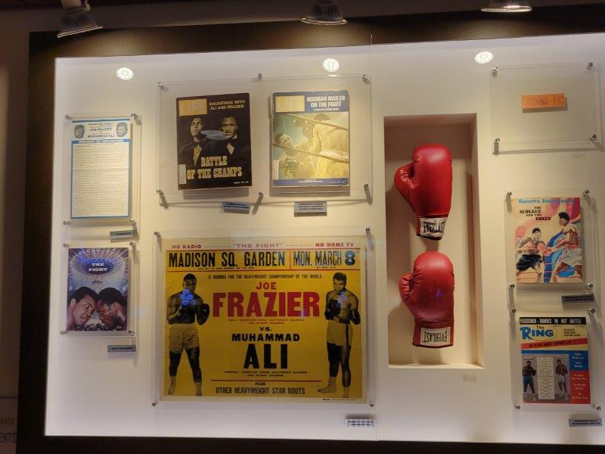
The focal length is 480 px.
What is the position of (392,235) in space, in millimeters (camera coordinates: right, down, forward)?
(408, 39, 2145)

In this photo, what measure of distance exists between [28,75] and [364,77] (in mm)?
1482

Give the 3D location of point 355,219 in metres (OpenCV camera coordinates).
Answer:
(0.22, -0.03, 1.98)

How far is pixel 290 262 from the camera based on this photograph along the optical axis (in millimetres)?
1978

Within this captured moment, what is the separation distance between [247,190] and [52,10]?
125cm

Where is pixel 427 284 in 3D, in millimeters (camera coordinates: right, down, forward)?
(503, 230, 1910)

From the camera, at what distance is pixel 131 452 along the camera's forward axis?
6.27ft

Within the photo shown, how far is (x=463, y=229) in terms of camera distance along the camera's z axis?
83.1 inches

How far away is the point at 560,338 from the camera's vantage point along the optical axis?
6.19ft

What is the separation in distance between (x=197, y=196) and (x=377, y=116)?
2.75ft

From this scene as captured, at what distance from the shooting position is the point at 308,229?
199cm

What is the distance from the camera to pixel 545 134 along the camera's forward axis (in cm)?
196

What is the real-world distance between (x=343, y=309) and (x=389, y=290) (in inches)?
11.8

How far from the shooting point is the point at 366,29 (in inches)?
77.1

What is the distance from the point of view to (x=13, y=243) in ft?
6.97

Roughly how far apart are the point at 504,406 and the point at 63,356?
1841 millimetres

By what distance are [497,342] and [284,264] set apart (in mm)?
920

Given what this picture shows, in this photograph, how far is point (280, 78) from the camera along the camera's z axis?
80.3 inches
